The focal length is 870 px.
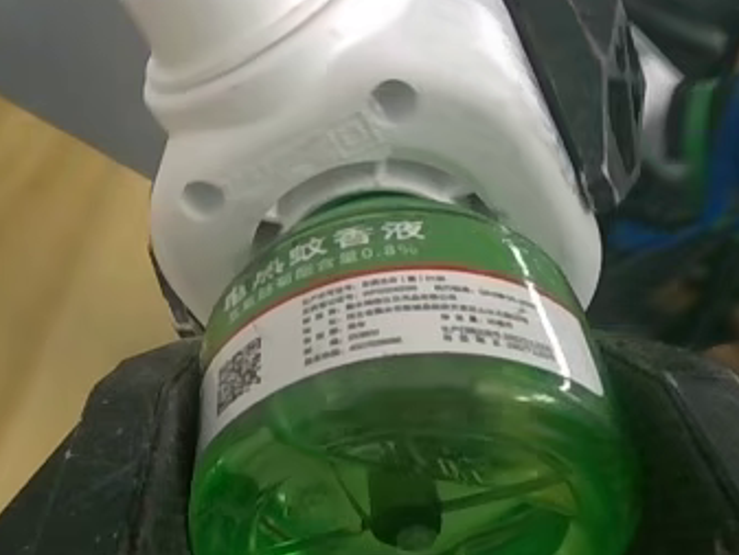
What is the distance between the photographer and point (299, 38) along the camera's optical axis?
0.09 m

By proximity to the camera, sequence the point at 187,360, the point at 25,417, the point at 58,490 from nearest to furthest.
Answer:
the point at 58,490
the point at 187,360
the point at 25,417

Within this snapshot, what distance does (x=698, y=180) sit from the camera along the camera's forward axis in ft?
0.95

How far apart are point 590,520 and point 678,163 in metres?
0.24

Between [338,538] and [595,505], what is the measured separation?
23 millimetres

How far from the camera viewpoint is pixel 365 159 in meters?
0.10

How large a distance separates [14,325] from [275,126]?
1.213ft

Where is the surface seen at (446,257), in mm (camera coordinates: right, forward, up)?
(7, 78, 2)

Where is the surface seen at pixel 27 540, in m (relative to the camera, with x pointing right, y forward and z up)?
(-0.025, 0.061, -0.019)

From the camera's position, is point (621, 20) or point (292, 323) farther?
point (621, 20)

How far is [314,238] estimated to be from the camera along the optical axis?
8.3 centimetres

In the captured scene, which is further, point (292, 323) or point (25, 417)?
point (25, 417)

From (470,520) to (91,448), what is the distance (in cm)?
3.5

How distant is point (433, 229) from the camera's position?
0.266ft

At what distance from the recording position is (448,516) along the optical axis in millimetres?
79

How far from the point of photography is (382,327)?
7.1cm

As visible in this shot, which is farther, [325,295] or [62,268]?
[62,268]

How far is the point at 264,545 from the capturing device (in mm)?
78

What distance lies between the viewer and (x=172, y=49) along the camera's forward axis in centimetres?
9.7

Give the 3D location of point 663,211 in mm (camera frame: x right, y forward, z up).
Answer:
(98, 294, 22)

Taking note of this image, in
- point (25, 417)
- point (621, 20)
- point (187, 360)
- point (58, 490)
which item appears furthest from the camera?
point (25, 417)
